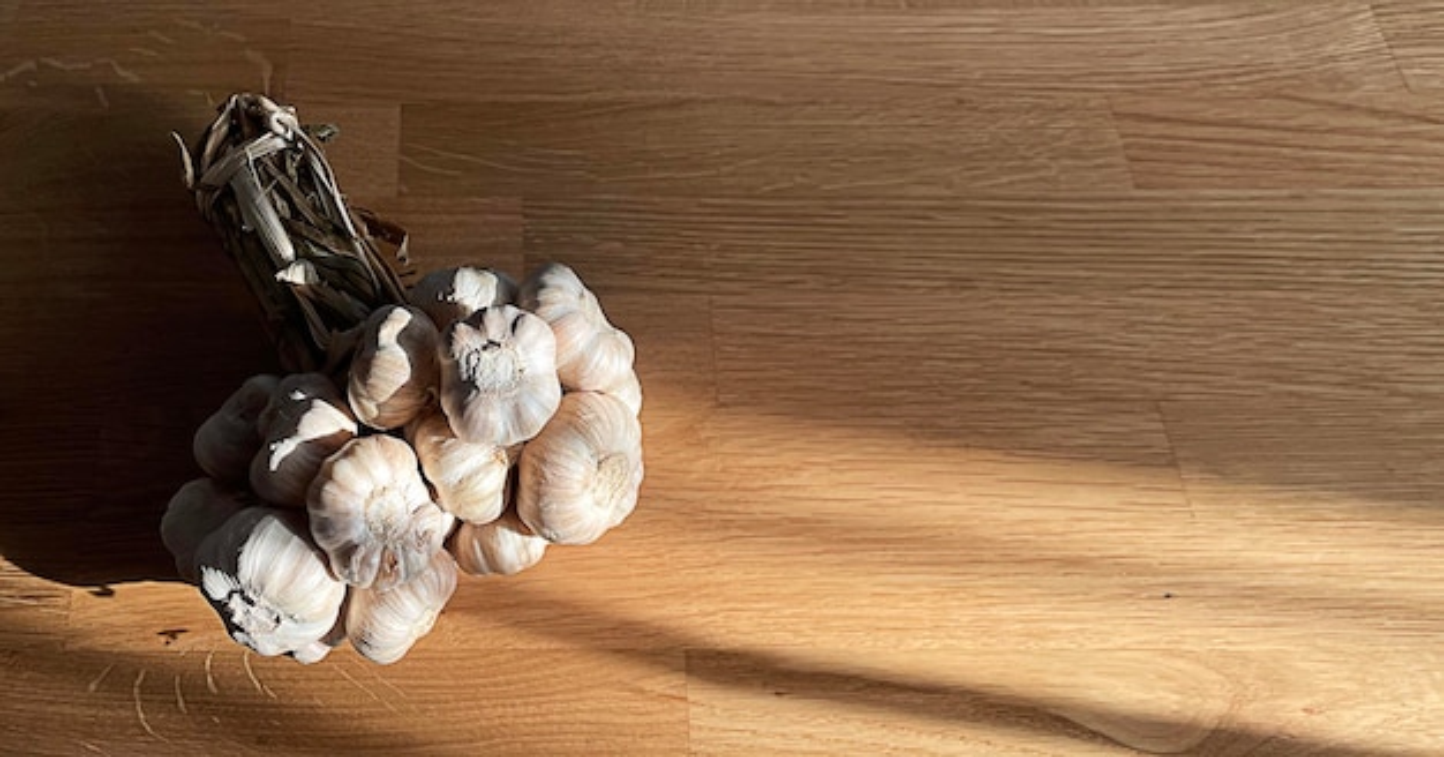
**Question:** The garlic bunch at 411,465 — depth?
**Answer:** approximately 63.5 cm

